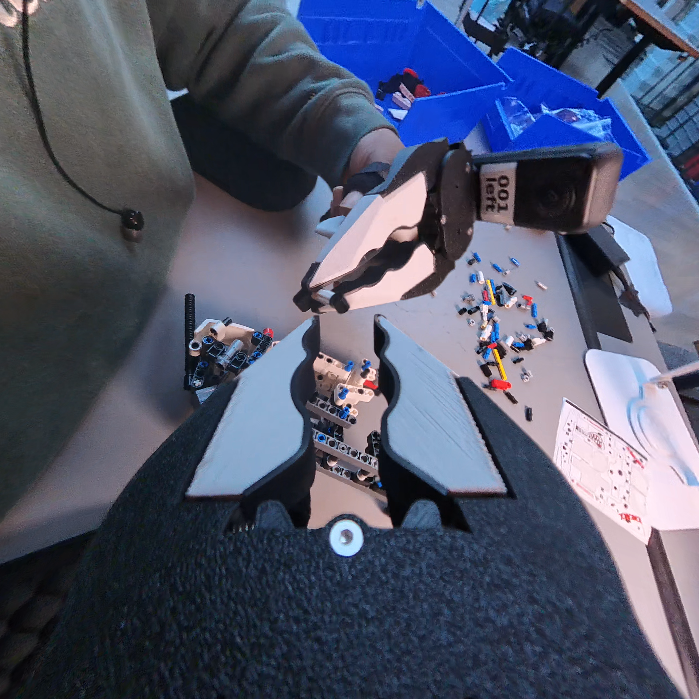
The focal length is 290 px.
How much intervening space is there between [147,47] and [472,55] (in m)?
0.540

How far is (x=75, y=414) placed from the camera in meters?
0.200

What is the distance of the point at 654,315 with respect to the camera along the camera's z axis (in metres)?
1.115

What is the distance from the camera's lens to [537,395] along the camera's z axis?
0.363 meters

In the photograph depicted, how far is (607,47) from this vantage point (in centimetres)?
376.3

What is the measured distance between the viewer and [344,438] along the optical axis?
266 millimetres

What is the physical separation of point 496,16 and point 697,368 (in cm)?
289.7

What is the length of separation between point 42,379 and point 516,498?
242mm

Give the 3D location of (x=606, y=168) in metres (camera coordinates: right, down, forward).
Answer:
(0.135, -0.095, 0.154)

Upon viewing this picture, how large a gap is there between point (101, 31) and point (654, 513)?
0.652 meters

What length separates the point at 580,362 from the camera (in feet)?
1.365

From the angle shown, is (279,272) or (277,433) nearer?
(277,433)

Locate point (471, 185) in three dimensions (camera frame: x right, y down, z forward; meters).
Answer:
(0.089, -0.120, 0.215)

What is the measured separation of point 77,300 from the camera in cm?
18.0

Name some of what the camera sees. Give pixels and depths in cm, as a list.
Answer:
- white tray [612, 370]: 42.6 cm
- small sub-assembly [223, 351]: 18.2 cm
- instruction sheet [601, 465]: 34.7 cm
- pin [323, 295]: 15.5 cm

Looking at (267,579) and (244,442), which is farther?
(244,442)

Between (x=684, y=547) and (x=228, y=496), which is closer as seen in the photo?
(x=228, y=496)

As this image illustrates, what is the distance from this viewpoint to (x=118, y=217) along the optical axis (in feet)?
0.658
